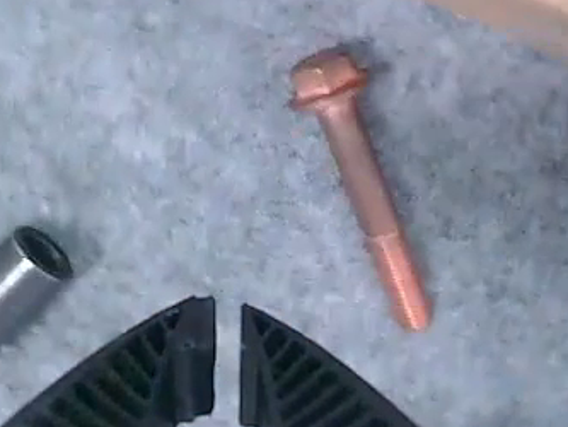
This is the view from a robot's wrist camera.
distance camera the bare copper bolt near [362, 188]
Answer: 186 millimetres
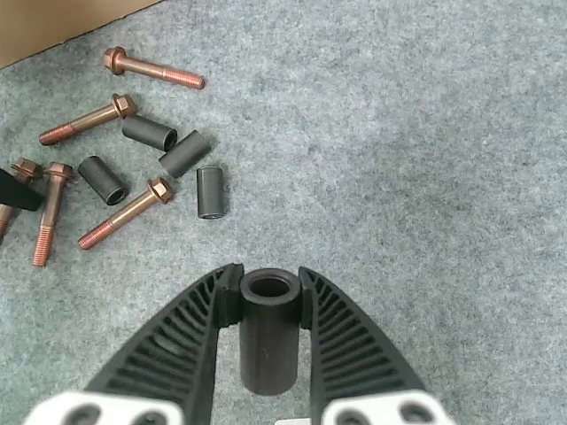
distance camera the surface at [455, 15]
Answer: 300 millimetres
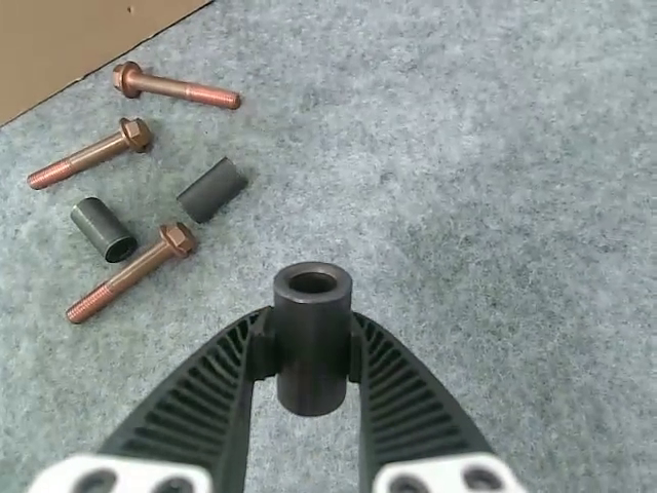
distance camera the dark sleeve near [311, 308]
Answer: 110 millimetres
